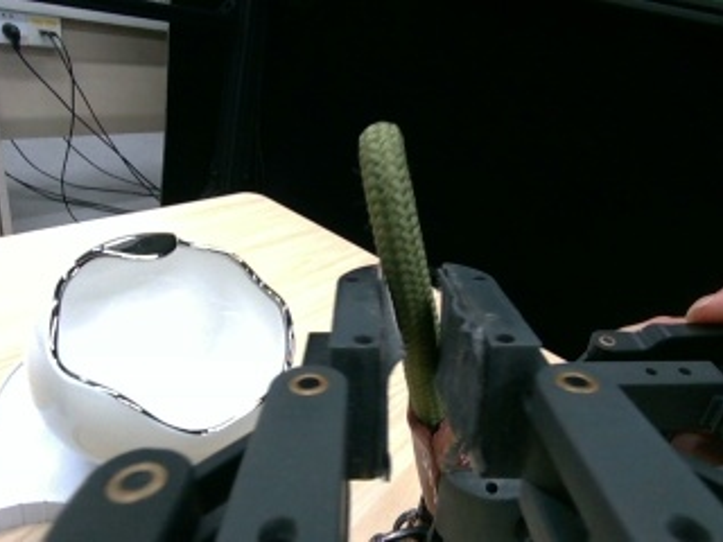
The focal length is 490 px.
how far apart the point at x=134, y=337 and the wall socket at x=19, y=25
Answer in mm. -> The distance is about 1428 millimetres.
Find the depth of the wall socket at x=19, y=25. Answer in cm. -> Estimated at 129.9 centimetres.
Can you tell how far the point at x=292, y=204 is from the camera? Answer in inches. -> That's 55.4 inches.
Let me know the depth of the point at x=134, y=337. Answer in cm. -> The camera is 30.1 centimetres from the point at x=134, y=337.
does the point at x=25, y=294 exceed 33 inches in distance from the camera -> No.
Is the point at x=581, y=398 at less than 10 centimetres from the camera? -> Yes.
